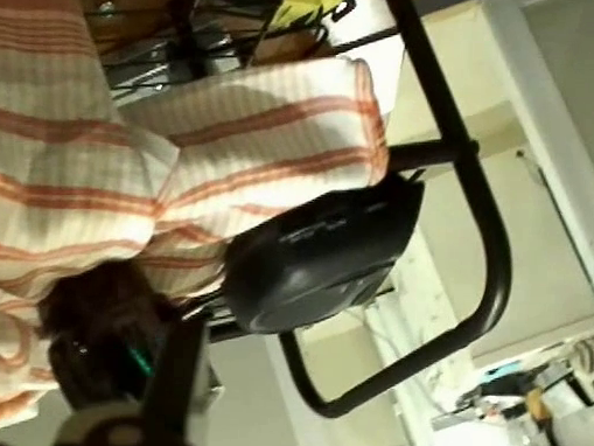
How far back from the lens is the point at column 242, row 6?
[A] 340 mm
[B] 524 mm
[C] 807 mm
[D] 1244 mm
[C] 807 mm
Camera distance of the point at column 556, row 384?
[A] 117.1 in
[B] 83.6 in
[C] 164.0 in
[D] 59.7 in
[C] 164.0 in
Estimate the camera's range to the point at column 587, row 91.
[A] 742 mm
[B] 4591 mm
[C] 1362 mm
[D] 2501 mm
[D] 2501 mm
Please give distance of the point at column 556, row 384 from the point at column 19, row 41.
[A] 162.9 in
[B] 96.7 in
[A] 162.9 in
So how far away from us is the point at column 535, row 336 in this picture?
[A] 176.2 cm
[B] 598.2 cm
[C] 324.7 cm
[C] 324.7 cm
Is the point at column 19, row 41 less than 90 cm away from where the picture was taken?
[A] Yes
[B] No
[A] Yes
